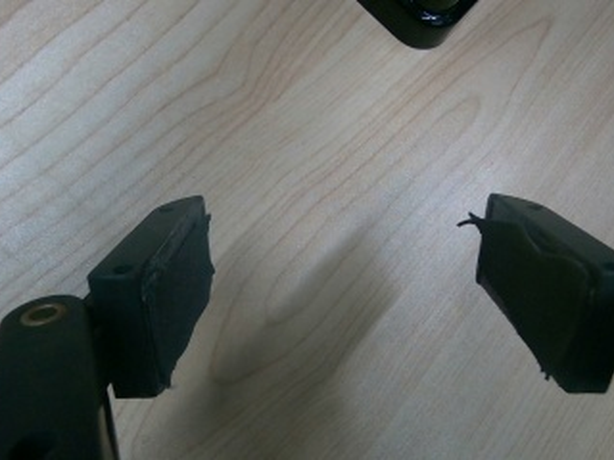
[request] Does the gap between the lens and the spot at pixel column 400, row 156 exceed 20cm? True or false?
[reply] false
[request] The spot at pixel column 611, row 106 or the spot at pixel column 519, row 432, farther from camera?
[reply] spot at pixel column 611, row 106
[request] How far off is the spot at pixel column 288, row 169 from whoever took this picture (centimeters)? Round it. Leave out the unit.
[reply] 13
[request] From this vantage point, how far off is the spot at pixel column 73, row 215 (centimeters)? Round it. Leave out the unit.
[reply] 12
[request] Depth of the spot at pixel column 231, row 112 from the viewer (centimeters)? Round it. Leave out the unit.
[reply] 13
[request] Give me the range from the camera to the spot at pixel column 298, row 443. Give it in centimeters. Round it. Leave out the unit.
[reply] 12
